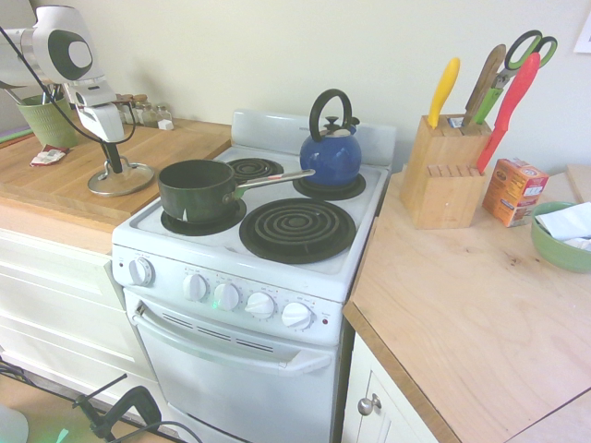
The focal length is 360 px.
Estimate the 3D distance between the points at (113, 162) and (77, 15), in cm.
30.3
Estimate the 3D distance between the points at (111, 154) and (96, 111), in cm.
13.1
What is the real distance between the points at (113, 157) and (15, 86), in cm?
22.1
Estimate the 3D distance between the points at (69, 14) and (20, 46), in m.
0.122
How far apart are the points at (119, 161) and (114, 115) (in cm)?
14.1
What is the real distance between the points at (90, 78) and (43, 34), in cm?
12.6
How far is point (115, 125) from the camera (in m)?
0.752
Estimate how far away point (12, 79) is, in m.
0.649
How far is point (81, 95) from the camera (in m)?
0.716
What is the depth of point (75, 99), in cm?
74.0
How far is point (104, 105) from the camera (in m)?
0.737
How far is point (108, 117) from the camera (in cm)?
73.9
